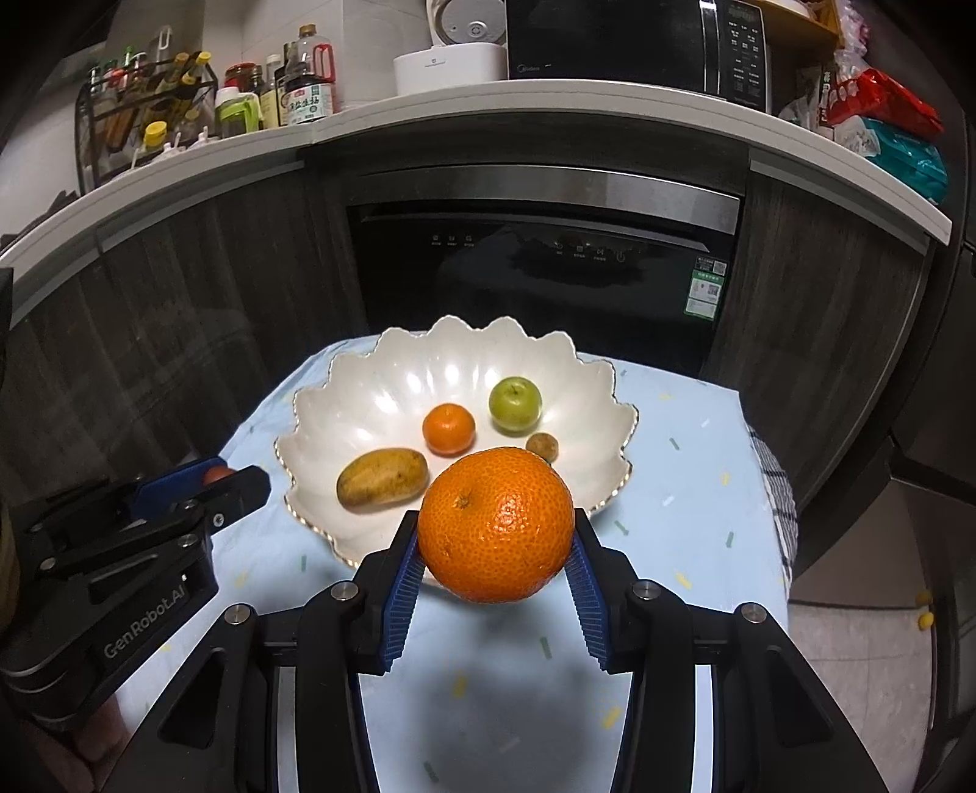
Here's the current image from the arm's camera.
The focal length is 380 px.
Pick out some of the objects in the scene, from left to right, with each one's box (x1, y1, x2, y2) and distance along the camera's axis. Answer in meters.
1. white scalloped bowl: [275, 316, 638, 567]; 0.368 m
2. brown potato: [336, 448, 429, 509]; 0.270 m
3. black built-in oven: [347, 165, 739, 376]; 0.436 m
4. small orange tangerine: [422, 403, 475, 456]; 0.312 m
5. green fruit: [489, 376, 542, 432]; 0.321 m
6. brown potato: [525, 432, 559, 465]; 0.306 m

